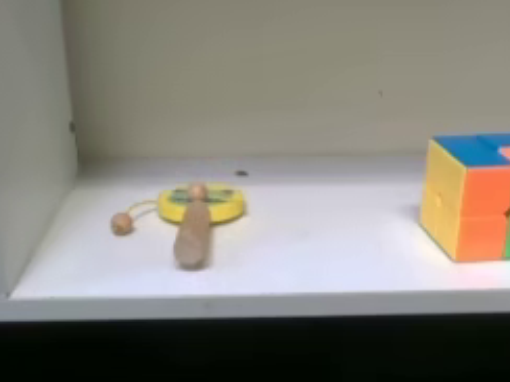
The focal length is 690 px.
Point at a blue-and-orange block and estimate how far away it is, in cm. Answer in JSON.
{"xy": [496, 174], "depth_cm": 31.6}
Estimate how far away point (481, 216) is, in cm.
32.5
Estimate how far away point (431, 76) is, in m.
0.468
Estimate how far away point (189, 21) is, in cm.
44.5
